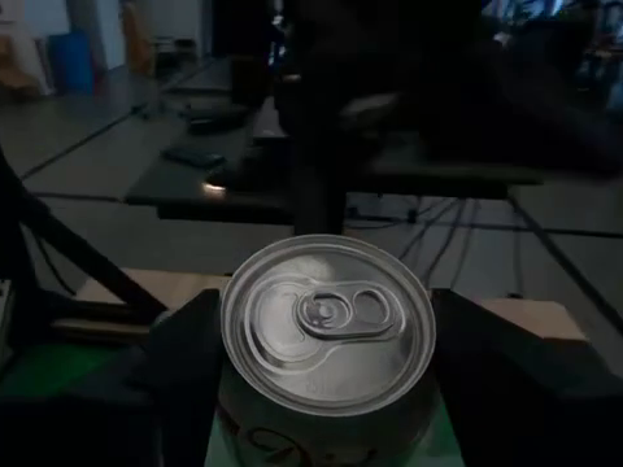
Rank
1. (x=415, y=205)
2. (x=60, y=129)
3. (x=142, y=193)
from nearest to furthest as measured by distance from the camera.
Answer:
(x=142, y=193), (x=415, y=205), (x=60, y=129)

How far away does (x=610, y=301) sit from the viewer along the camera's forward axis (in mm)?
2209

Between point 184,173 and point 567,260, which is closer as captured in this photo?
point 184,173

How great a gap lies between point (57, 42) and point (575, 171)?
5.887 meters

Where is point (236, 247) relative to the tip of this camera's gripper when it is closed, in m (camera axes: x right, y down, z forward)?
(-0.443, 0.062, 2.374)

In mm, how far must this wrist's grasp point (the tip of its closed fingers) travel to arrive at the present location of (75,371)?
531

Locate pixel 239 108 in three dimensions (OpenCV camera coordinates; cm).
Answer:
(-23.0, -39.8, 133.8)

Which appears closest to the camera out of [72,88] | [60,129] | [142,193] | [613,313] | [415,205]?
[142,193]

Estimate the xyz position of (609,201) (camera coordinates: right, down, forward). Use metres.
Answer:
(2.195, -0.235, 3.303)

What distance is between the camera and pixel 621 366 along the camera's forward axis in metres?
1.845

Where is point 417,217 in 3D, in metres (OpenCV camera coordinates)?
(0.718, -0.110, 2.978)

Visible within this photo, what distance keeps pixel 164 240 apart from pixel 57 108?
3.451 meters

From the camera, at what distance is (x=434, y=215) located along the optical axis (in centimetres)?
300.7

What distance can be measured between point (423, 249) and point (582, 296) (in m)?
0.821

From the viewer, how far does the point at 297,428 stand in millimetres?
91

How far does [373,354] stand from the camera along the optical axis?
0.316ft

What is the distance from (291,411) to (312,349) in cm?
1.4

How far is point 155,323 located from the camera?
0.574 metres

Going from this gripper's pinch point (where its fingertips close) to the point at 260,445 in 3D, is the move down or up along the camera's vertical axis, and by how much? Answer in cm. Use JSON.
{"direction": "down", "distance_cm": 3.1}

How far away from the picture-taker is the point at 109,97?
509.2cm

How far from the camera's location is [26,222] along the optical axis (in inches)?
17.98

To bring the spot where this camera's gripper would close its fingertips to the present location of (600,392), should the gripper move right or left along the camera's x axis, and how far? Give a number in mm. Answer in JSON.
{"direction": "right", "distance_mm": 38}

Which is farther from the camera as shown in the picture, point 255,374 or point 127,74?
point 127,74

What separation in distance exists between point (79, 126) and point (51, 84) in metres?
1.115

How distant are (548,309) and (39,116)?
5.347 meters

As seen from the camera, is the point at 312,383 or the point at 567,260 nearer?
the point at 312,383

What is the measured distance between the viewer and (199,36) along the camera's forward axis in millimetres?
5151
